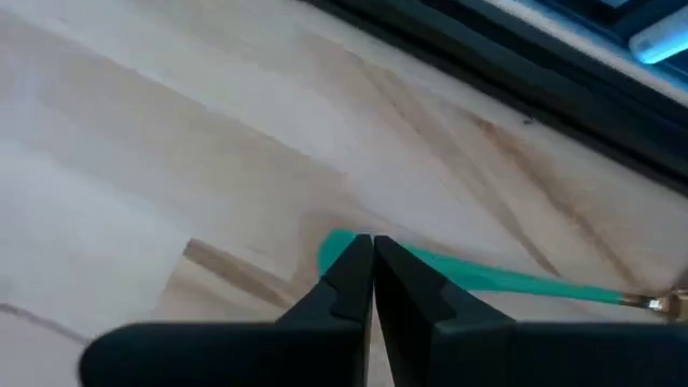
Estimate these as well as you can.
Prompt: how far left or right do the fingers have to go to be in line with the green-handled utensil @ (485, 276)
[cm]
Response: 4.3 cm right, approximately.

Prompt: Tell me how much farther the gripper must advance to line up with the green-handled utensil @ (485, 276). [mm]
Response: 19 mm.

